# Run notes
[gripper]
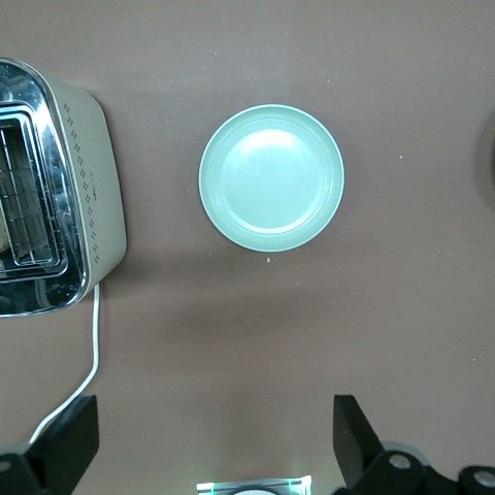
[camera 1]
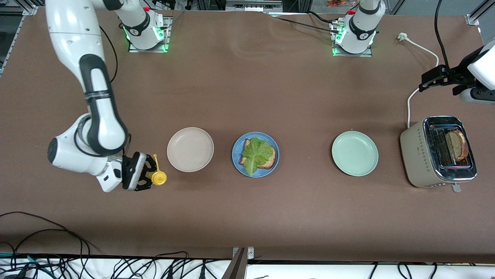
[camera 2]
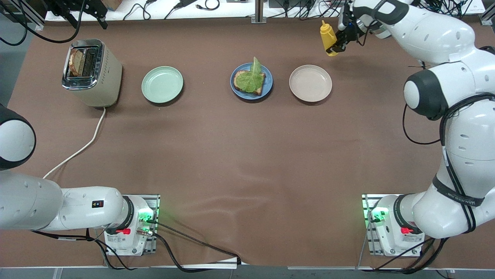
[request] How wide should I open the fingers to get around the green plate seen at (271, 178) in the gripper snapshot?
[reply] 20.0 cm
